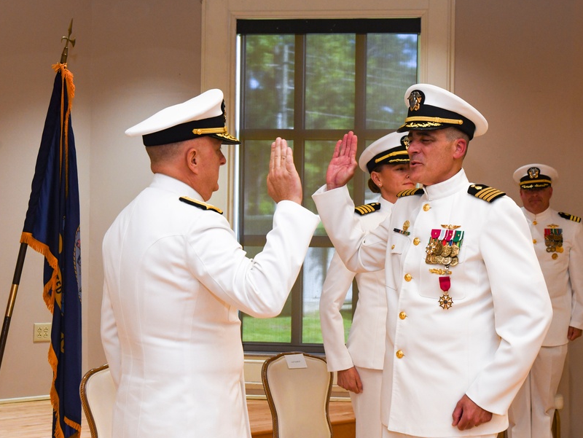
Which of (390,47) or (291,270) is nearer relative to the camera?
(291,270)

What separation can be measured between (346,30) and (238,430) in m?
4.28

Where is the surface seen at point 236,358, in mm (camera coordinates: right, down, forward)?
(-150, 379, 2125)

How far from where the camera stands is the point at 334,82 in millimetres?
6043

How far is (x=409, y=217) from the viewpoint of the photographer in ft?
8.44

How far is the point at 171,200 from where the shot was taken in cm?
208

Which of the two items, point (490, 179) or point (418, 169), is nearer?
point (418, 169)

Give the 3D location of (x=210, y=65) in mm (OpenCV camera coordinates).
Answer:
(-596, -1133, 5825)

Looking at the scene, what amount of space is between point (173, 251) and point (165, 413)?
42 centimetres

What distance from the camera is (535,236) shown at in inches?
202

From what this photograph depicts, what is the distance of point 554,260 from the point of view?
200 inches

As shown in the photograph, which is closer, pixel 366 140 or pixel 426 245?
pixel 426 245

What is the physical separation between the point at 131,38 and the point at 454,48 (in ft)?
7.84

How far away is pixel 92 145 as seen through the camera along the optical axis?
5.90 metres

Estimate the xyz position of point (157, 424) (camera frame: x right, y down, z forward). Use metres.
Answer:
(-0.34, 0.53, 2.00)

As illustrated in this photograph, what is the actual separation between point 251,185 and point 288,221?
4091 mm

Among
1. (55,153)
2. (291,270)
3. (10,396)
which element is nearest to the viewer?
(291,270)

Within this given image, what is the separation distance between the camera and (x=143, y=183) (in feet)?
19.3

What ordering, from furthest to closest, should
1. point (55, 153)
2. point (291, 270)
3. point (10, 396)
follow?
point (10, 396), point (55, 153), point (291, 270)

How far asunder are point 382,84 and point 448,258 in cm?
382

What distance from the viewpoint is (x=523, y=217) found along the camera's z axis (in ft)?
7.70

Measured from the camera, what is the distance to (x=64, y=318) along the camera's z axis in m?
3.79

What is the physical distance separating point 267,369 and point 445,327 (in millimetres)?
1468
